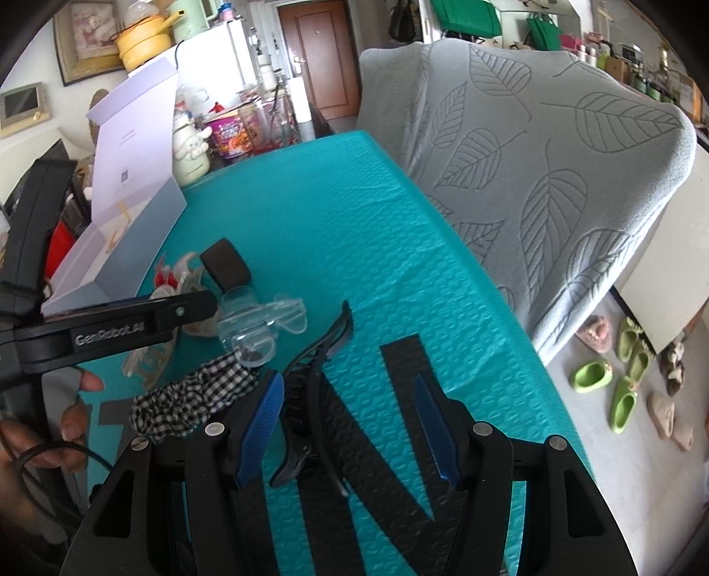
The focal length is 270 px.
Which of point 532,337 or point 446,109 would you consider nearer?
point 532,337

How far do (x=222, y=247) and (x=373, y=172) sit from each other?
18.6 cm

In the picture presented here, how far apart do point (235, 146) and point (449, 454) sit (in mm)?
616

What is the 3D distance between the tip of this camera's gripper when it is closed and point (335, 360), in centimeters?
3.1

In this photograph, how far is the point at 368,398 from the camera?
140 mm

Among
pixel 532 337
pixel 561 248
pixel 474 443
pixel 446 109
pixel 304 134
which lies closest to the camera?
pixel 474 443

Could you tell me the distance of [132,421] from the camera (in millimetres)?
115

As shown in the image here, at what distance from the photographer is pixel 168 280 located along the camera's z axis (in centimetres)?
18.6

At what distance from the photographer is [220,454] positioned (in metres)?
0.066

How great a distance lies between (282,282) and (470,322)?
0.454 ft

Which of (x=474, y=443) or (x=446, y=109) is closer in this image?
(x=474, y=443)

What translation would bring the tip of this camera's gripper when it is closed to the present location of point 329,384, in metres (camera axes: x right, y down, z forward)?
(-0.012, 0.010, 0.020)

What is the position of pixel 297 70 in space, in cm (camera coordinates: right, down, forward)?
(-66.2, -303.0, 256.2)

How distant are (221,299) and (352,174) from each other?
0.652 feet

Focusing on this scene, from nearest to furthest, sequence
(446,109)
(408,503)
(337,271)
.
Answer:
1. (408,503)
2. (337,271)
3. (446,109)

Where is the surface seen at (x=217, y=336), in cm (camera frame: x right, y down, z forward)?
(-9.4, 2.4, 18.0)

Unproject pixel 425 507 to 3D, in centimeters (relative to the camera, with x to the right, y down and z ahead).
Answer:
(3.6, 9.4, 9.6)

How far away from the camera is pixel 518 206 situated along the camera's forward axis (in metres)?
0.270

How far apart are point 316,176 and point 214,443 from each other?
0.307 metres

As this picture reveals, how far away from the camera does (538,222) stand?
0.813ft

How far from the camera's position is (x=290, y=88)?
0.513 meters

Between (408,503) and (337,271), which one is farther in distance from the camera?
(337,271)

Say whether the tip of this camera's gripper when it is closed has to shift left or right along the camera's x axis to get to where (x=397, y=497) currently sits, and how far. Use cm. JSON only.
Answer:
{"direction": "right", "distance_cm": 2.2}

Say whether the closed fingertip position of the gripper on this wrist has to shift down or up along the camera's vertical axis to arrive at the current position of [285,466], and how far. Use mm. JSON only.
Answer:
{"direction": "down", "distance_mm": 39}

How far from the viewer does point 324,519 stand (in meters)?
0.101

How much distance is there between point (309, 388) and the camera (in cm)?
13.1

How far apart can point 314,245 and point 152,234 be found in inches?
8.82
